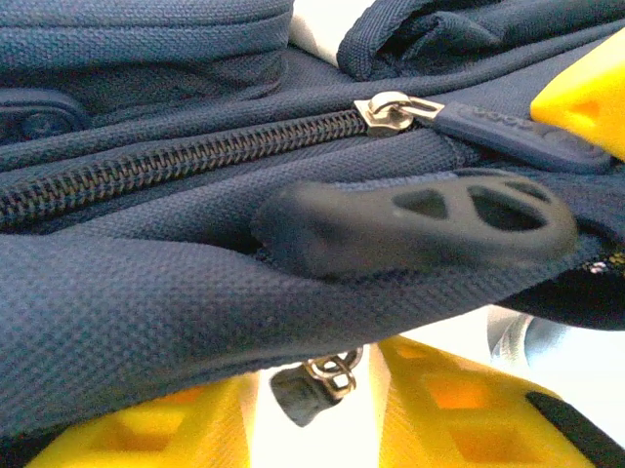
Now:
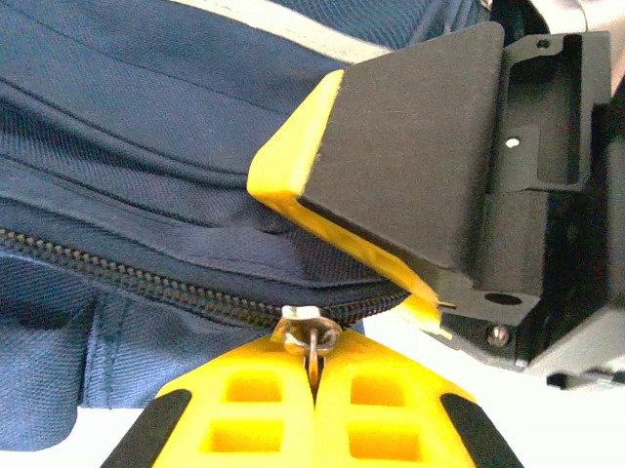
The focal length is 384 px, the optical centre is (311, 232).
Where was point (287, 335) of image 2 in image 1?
moved
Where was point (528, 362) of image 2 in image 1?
moved
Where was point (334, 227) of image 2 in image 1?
moved
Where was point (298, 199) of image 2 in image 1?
moved
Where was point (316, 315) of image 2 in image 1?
moved
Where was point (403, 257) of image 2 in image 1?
moved
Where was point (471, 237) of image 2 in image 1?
out of view
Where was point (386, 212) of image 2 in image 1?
out of view
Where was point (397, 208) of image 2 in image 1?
out of view
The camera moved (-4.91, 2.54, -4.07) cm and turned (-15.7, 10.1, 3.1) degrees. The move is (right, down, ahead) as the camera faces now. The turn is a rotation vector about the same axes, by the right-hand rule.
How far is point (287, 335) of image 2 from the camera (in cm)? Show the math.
Same point in image 1: it moved, so can't triangulate
Depth ≈ 7.7 cm
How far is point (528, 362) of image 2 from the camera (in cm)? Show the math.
Same point in image 1: it moved, so can't triangulate
Depth ≈ 8.7 cm
